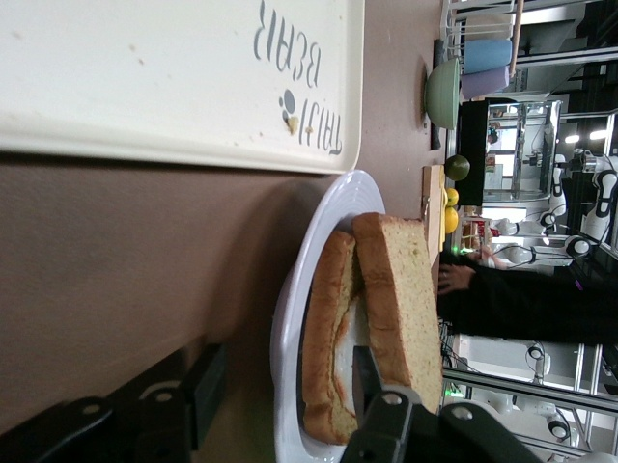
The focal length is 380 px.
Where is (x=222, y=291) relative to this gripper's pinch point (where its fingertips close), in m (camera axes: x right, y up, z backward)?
(-0.031, 0.036, -0.009)

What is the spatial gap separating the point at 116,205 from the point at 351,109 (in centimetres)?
23.4

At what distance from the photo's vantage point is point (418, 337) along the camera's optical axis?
0.833 feet

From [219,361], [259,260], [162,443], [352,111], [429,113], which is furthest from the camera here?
[429,113]

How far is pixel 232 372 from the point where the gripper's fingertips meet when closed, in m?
0.034

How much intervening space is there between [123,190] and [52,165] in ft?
0.075

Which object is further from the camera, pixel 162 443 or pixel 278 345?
pixel 278 345

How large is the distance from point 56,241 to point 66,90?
0.041 m

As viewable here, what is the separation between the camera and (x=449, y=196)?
108.9cm

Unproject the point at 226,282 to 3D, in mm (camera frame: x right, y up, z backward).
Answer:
(-40, -22, -175)

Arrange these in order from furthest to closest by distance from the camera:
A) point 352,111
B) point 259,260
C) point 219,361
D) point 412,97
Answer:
1. point 412,97
2. point 352,111
3. point 259,260
4. point 219,361

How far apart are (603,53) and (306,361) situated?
1.849 meters

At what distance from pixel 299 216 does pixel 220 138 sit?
92 millimetres

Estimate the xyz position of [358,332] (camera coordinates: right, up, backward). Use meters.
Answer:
(0.030, -0.063, -0.243)

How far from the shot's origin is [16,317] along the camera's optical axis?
0.095 meters

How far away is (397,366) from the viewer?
0.734 feet

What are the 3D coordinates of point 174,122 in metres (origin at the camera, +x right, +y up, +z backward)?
(-0.051, 0.042, -0.138)

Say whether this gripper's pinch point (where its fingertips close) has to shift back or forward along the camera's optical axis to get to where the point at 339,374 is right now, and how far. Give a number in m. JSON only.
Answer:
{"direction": "forward", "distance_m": 0.068}

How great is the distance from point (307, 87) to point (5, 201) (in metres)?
0.186

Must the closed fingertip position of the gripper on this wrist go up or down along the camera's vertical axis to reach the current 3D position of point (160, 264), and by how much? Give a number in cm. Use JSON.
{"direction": "up", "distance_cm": 5.2}

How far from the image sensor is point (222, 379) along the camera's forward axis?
0.154 metres

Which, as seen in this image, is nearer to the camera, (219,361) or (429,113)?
(219,361)

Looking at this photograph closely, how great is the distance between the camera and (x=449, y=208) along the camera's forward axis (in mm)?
1100

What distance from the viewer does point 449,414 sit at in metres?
0.106

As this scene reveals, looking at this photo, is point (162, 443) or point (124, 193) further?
point (124, 193)

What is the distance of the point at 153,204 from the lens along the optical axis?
133 millimetres

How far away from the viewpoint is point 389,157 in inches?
19.04
